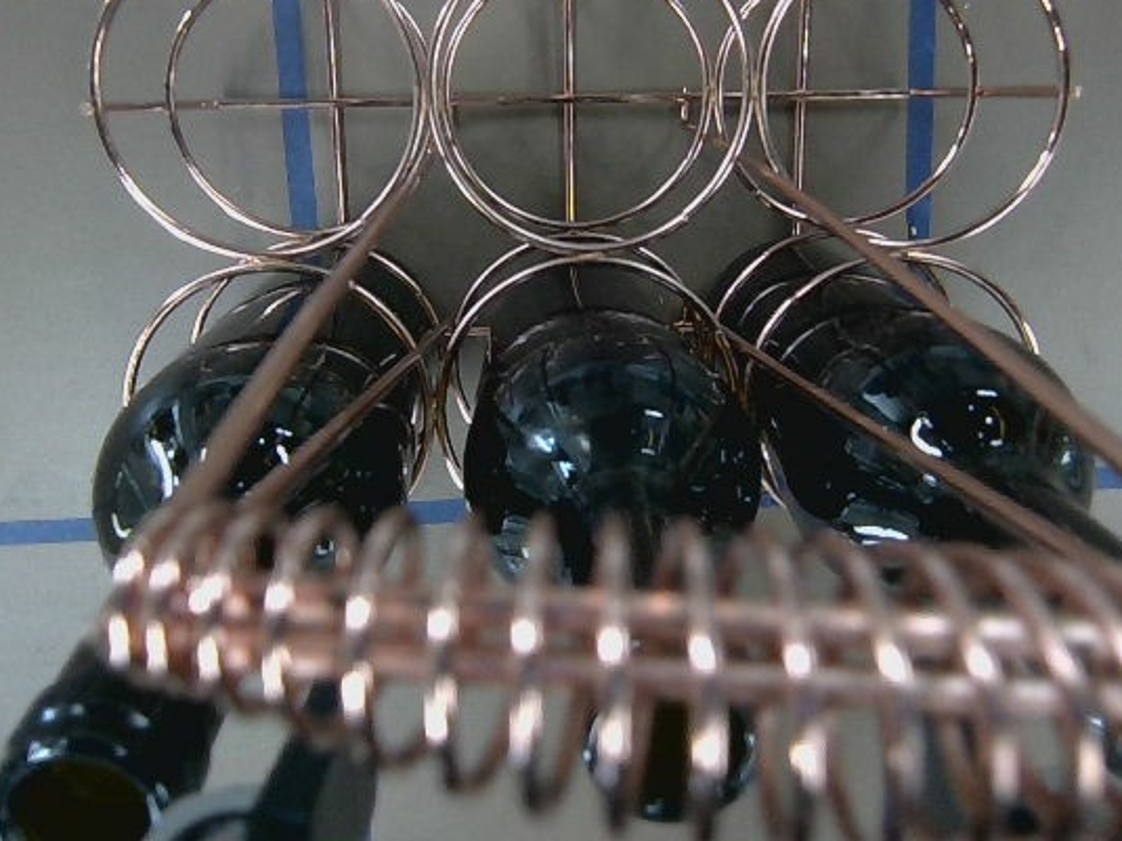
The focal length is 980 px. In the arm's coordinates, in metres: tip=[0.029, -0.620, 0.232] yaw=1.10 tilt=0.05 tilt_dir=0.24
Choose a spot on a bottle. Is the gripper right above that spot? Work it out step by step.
Bottle: at (852, 336)
Where the gripper would land: (623, 688)
Gap right in the picture ≈ 0.068 m
Gap up in the picture ≈ 0.043 m
Picture right, in the arm's axes = (cos(yaw), sin(yaw)) = (cos(1.10), sin(1.10)) = (0.454, 0.891)
Picture up, in the arm's axes = (-sin(yaw), cos(yaw)) = (-0.891, 0.454)
Move = gap right * picture right + gap up * picture up = 0.068 * (0.454, 0.891) + 0.043 * (-0.891, 0.454) = (-0.007, 0.080) m
Goal = tip + move = (0.029, -0.620) + (-0.007, 0.080) = (0.022, -0.540) m
Distance to move = sqrt((-0.007)^2 + 0.080^2) = 0.080 m
Lined up (within 0.02 m)? 0.080 >= 0.02, so no
